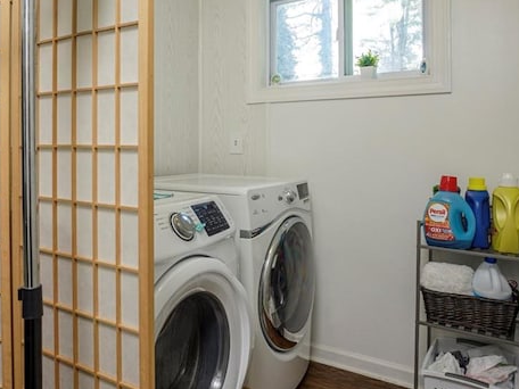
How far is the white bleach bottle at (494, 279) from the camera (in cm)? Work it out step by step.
Edges: (491, 257), (491, 299)
True size ~ 16.5 cm
Size in pixels = 299 - 257 = 42 px
Focal length ~ 430 px
Depth = focal length * true size / size in pixels = 430 * 16.5 / 42 = 168.9 cm
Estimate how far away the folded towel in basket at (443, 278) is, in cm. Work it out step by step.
Edges: (420, 274), (472, 280)
True size ~ 21.5 cm
Size in pixels = sqrt((472 - 420)**2 + (280 - 274)**2) = 52 px
Depth = focal length * true size / size in pixels = 430 * 21.5 / 52 = 177.8 cm
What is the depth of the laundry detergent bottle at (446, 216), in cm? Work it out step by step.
Edges: (449, 175), (449, 248)
True size ~ 30.0 cm
Size in pixels = 248 - 175 = 73 px
Depth = focal length * true size / size in pixels = 430 * 30.0 / 73 = 176.7 cm
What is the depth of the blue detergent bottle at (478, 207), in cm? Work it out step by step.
Edges: (476, 177), (480, 249)
True size ~ 29.4 cm
Size in pixels = sqrt((480 - 476)**2 + (249 - 177)**2) = 72 px
Depth = focal length * true size / size in pixels = 430 * 29.4 / 72 = 175.6 cm
